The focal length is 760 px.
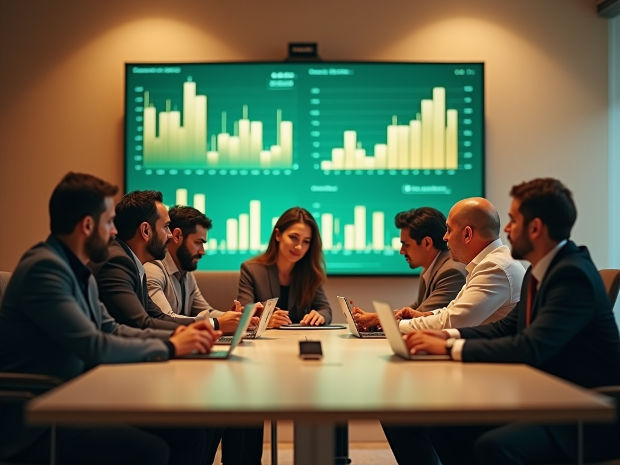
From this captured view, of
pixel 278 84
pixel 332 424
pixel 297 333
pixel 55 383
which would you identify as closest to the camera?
pixel 332 424

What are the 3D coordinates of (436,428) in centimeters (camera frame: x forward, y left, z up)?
(278, -46, -72)

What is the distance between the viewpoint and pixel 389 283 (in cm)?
539

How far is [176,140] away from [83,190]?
2999 mm

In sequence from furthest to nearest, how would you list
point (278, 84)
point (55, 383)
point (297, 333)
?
point (278, 84)
point (297, 333)
point (55, 383)

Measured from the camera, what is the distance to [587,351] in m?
2.34

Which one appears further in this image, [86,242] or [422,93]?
[422,93]

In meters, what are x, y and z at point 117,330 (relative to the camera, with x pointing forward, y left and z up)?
(2.65, 0.67, -0.34)

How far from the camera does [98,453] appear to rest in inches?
84.6

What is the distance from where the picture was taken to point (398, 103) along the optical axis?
211 inches

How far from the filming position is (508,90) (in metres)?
5.44

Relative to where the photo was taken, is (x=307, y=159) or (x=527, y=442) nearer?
(x=527, y=442)

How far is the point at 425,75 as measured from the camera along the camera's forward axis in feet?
17.5

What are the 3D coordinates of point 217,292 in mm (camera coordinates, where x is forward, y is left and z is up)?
(4715, 578, -371)

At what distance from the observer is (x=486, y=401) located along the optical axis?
5.45 feet

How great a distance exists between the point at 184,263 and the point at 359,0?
7.88 feet

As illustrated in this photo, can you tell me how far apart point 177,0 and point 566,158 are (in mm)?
3003

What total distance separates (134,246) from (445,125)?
8.93ft

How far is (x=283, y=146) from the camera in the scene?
5328mm

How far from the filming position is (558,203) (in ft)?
8.02

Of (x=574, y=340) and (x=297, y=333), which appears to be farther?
(x=297, y=333)

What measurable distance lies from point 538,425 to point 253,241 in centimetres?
334

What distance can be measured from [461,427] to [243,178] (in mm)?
3062
